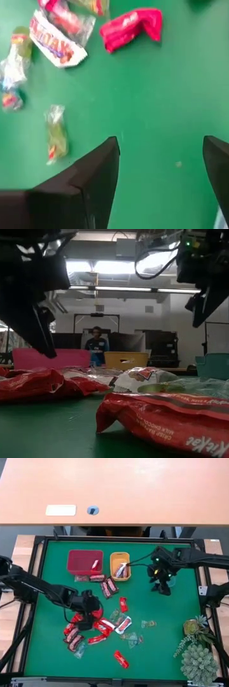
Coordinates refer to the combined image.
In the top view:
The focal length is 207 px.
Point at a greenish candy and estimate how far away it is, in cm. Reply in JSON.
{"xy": [55, 133], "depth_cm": 25.6}
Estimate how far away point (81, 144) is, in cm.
25.4
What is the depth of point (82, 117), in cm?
25.6
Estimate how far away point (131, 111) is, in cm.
24.0
